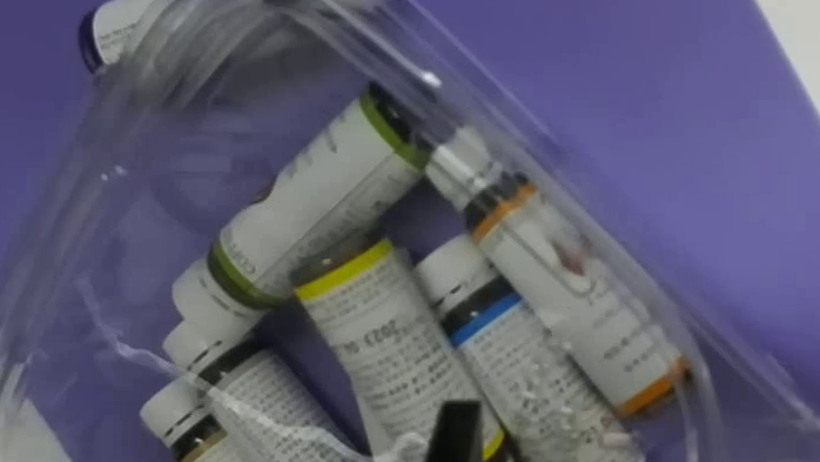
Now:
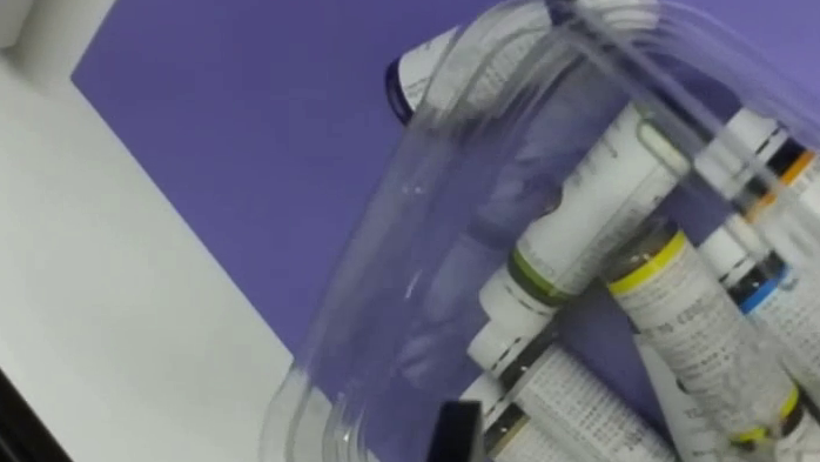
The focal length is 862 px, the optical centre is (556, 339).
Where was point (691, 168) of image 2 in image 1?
[421, 175]
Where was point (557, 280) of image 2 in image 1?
[257, 279]
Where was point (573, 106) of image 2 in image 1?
[299, 87]
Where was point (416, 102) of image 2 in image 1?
[113, 53]
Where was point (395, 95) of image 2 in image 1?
[87, 46]
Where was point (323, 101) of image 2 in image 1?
[36, 39]
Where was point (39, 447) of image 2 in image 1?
out of view
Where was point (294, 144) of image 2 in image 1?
[1, 83]
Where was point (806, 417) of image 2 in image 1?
out of view
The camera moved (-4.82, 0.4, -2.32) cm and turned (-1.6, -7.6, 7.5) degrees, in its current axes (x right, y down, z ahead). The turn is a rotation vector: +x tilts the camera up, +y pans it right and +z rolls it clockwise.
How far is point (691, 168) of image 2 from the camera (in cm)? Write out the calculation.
Match in image 1: (421, 175)
Lens distortion: small
With the camera's turn undone = (421, 175) rotated by (1.6, 7.6, -7.5) degrees = (514, 164)
Disparity in x = 514 − 691 = -177 px
Pixels from centre = 514 − 556 = -42 px
Depth = (focal length × move right − pixels from centre × move ahead) / disparity = (862 × (-4.82) − (-42) × (-2.32)) / (-177) = (-4154.84 − 97.44) / (-177) = -4252.28 / (-177) = 24.0 cm
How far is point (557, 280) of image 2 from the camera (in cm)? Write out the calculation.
Match in image 1: (257, 279)
Lens distortion: small
With the camera's turn undone = (257, 279) rotated by (1.6, 7.6, -7.5) degrees = (373, 288)
Disparity in x = 373 − 557 = -184 px
Pixels from centre = 373 − 556 = -183 px
Depth = (focal length × move right − pixels from centre × move ahead) / disparity = (862 × (-4.82) − (-183) × (-2.32)) / (-184) = (-4154.84 − 424.56) / (-184) = -4579.4 / (-184) = 24.9 cm
